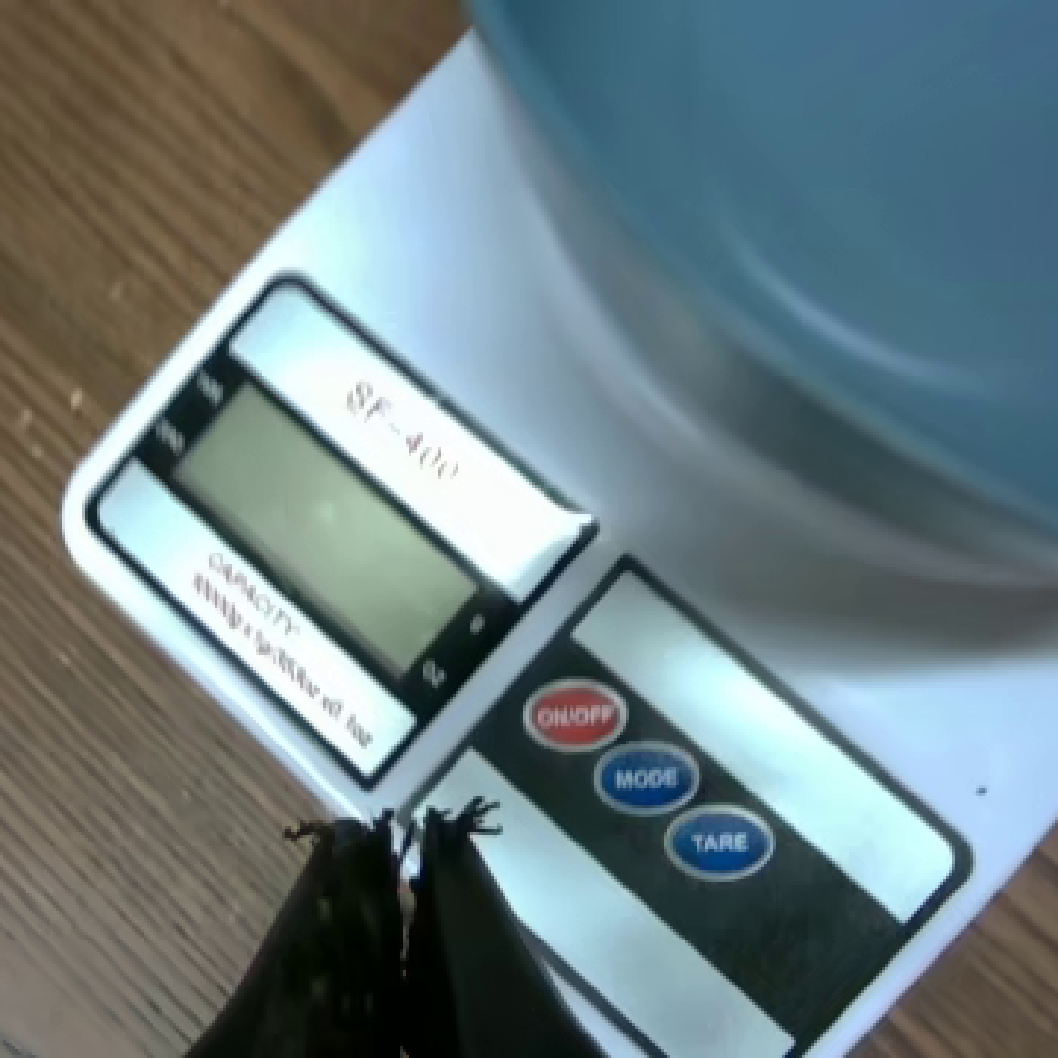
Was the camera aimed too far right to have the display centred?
yes
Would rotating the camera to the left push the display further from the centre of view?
no
